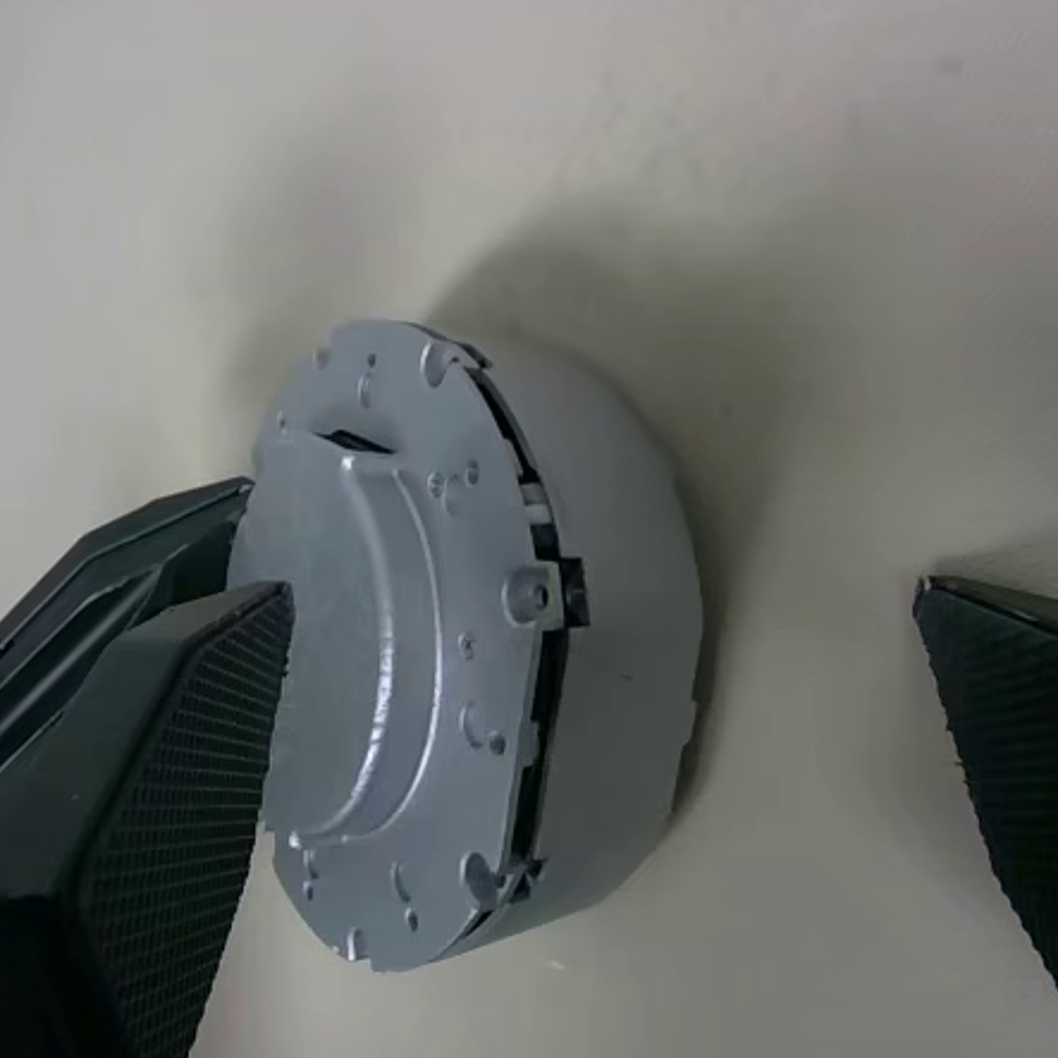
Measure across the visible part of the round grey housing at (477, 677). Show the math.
Actual span ≈ 7.2 cm
Edge pixels: (428, 329), (514, 930)
Span in pixels = sqrt((514 - 428)^2 + (930 - 329)^2) = 607 px
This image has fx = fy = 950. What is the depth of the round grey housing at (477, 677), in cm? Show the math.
Distance = focal length * actual span / span in pixels = 950 * 7.2 / 607 = 11.3 cm
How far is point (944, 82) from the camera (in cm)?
10.0
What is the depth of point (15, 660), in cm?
15.8
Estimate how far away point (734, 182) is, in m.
0.12
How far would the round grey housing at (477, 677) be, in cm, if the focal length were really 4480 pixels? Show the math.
Distance = focal length * actual span / span in pixels = 4480 * 7.2 / 607 = 53.1 cm
